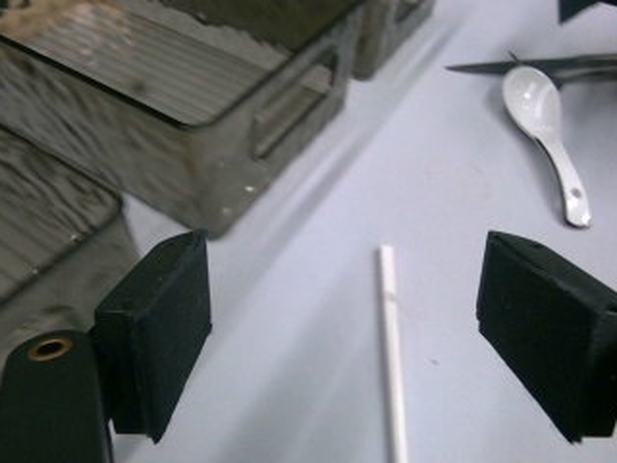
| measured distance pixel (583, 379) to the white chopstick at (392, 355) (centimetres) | 12 |
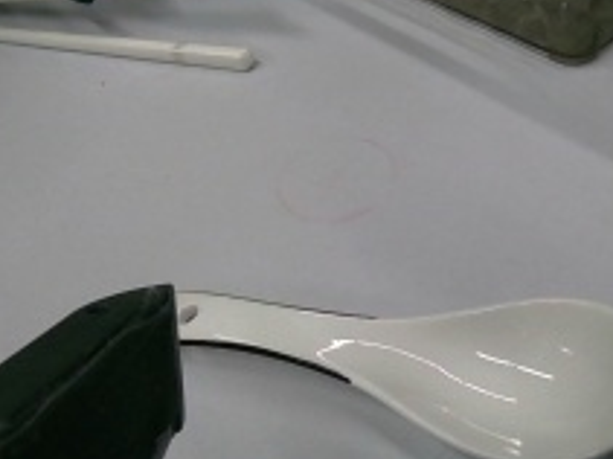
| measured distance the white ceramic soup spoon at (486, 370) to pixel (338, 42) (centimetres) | 16 |
